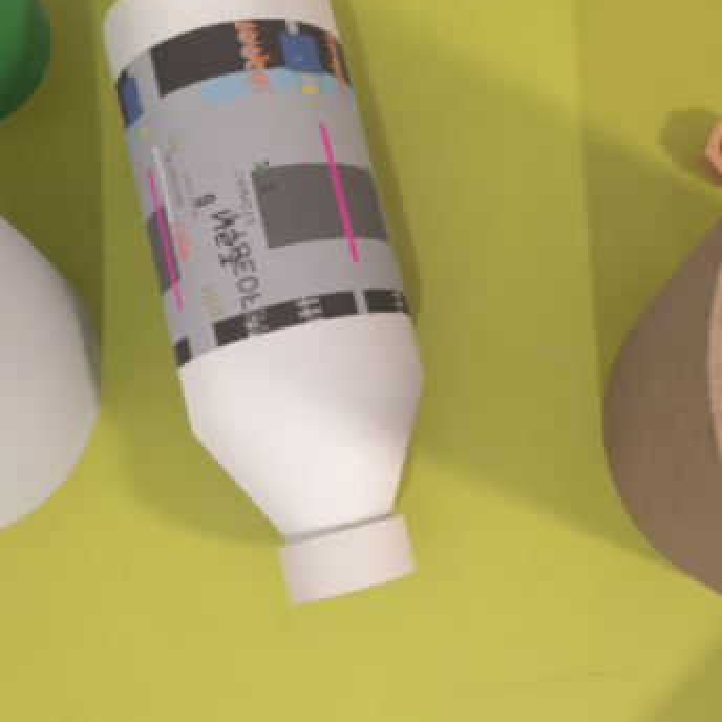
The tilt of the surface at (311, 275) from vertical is 70°.
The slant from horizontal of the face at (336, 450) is 31°.
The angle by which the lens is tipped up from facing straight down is 8°.
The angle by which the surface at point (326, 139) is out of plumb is 46°.
